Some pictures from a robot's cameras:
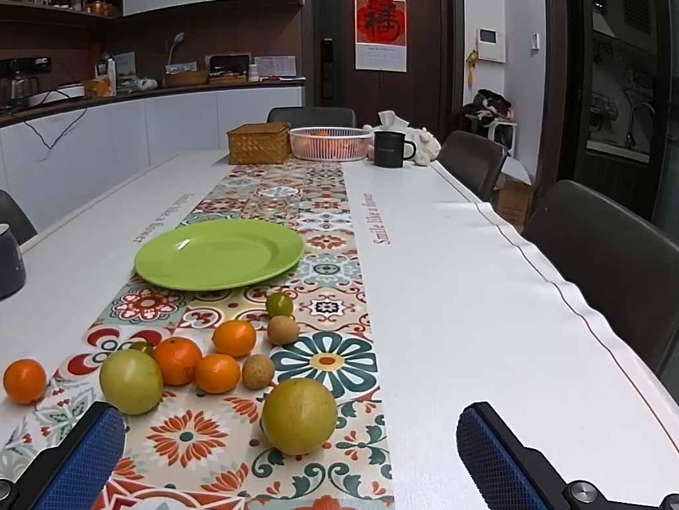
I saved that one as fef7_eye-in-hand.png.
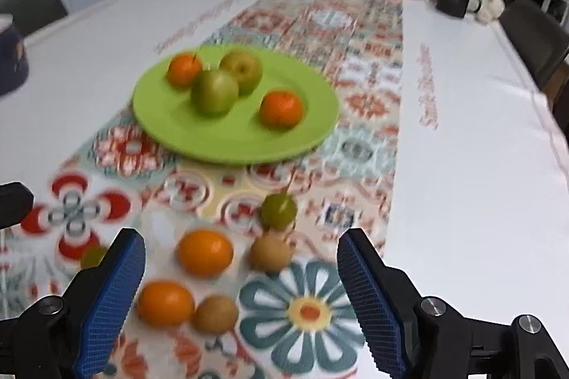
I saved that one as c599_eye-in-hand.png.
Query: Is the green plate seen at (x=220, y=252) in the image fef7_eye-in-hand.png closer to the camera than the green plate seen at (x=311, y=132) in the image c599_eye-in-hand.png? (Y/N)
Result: N.
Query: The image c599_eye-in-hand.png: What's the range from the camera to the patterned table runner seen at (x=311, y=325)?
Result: About 8.4 in.
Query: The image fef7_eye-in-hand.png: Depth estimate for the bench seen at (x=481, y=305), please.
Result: About 16.5 in.
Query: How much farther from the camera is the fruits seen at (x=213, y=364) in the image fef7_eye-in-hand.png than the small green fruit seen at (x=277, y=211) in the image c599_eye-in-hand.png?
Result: 1.6 in.
